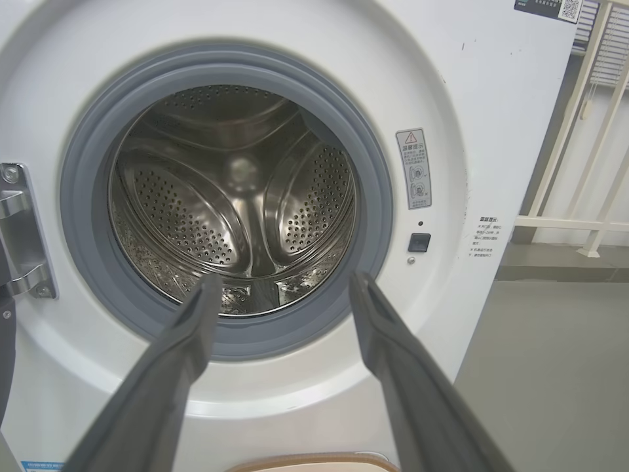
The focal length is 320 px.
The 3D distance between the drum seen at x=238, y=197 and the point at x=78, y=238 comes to 40.8 cm.
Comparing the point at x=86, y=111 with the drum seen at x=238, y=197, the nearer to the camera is the point at x=86, y=111.
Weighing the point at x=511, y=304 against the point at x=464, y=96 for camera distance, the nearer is the point at x=464, y=96.
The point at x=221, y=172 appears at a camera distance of 66.7 cm.
